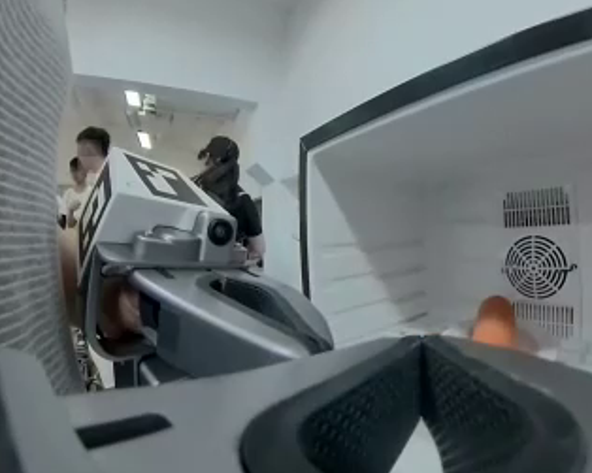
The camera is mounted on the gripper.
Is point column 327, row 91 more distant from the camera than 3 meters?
No.
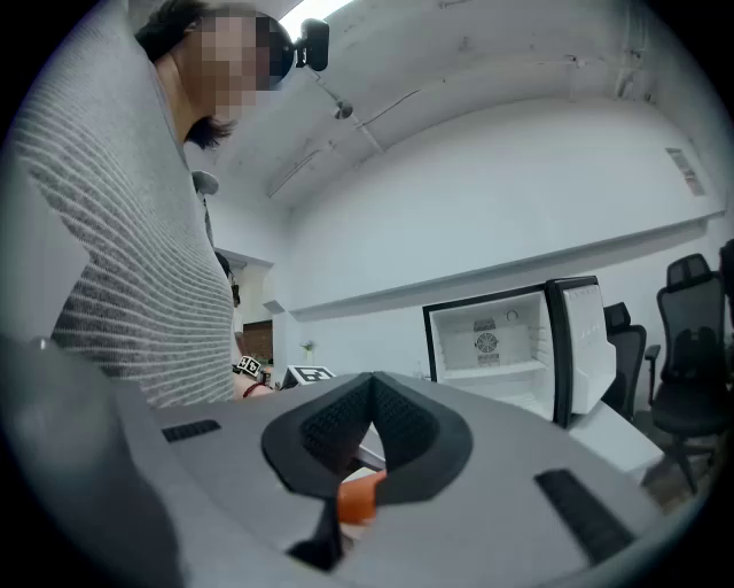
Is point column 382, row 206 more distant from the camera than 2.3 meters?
No.
